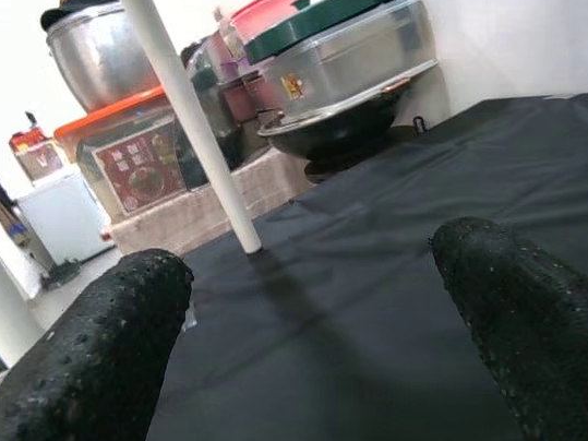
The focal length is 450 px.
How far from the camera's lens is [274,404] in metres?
0.291

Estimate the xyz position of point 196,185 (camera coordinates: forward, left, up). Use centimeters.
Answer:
(116.7, 25.4, 9.4)

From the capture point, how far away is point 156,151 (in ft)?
3.746

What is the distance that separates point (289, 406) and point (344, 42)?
726 mm

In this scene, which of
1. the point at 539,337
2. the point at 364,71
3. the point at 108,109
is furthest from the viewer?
the point at 108,109

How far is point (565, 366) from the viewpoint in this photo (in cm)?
6.6

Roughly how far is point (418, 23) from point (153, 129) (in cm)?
67.4

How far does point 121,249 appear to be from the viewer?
112.8 cm

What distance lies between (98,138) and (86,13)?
0.293m

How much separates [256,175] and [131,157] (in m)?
0.323

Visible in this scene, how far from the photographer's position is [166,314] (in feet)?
0.292

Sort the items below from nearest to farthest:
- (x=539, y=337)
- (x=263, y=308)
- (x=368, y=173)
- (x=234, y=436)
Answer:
1. (x=539, y=337)
2. (x=234, y=436)
3. (x=263, y=308)
4. (x=368, y=173)

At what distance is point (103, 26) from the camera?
1.087 meters

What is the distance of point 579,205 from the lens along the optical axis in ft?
1.228

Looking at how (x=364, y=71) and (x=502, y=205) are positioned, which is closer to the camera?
(x=502, y=205)

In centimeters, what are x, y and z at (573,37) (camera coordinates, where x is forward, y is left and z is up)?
(64.4, -40.6, 26.6)

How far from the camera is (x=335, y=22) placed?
0.846 meters

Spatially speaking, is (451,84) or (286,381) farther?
(451,84)

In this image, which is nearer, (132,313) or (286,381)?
(132,313)

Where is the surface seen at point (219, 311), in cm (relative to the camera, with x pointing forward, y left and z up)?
(45.4, 7.6, -9.3)

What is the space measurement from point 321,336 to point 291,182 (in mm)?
909

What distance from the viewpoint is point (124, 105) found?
42.98 inches

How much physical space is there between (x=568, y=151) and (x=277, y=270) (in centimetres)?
34.7
